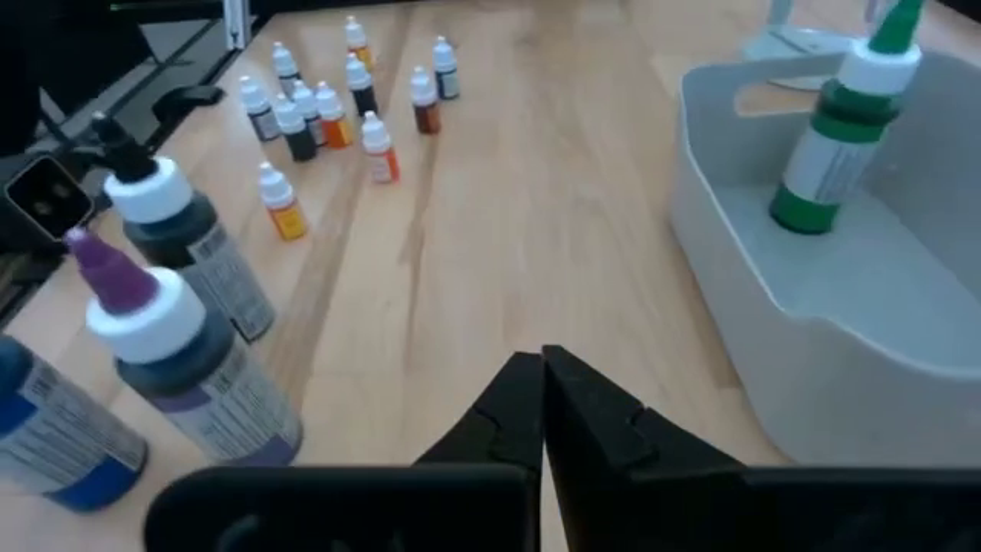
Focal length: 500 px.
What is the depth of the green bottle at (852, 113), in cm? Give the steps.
Physical size ≈ 3.3 cm
Endpoints: (820, 95), (884, 131)
Size in pixels = √((884 - 820)² + (131 - 95)²) = 73 px
Depth = focal length · physical size / size in pixels = 500 · 3.3 / 73 = 22.6 cm
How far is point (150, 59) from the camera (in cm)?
293.1
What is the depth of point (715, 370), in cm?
22.6
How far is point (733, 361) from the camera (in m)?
0.222
